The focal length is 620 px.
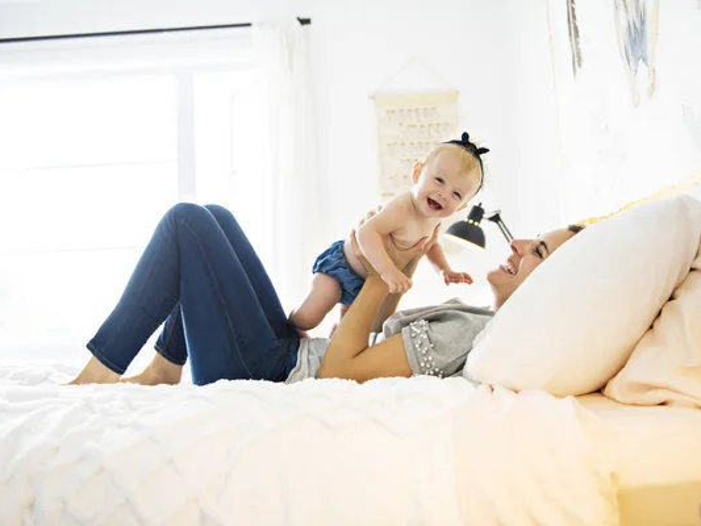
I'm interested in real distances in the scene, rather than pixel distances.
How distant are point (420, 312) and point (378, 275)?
0.55 feet

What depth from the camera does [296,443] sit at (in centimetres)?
85

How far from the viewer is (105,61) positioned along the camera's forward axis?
3941mm

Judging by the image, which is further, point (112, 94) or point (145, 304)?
point (112, 94)

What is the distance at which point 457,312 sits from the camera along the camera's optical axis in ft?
4.57

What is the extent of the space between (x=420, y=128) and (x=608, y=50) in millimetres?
1651

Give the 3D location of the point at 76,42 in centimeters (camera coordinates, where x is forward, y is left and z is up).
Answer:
(391, 171, 137)

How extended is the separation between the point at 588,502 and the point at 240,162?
3387mm

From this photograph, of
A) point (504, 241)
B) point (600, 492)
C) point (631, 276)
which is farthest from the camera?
point (504, 241)

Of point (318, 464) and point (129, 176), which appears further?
point (129, 176)

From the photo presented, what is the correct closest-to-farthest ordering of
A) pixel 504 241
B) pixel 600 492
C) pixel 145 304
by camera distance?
pixel 600 492 → pixel 145 304 → pixel 504 241

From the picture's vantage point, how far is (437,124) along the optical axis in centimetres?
368

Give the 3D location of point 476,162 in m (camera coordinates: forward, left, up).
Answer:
(1.83, -0.37, 0.30)

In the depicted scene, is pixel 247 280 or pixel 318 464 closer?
pixel 318 464

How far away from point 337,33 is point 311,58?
219mm

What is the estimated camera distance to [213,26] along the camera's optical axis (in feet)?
12.6

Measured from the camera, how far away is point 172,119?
4.04 meters

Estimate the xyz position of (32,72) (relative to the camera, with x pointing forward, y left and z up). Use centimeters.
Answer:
(403, 204, 122)

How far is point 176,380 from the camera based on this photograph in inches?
64.3

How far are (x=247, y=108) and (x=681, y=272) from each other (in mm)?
3304

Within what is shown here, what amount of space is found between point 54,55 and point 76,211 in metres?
0.98

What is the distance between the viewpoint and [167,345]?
64.1 inches

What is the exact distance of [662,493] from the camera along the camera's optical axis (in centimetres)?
78
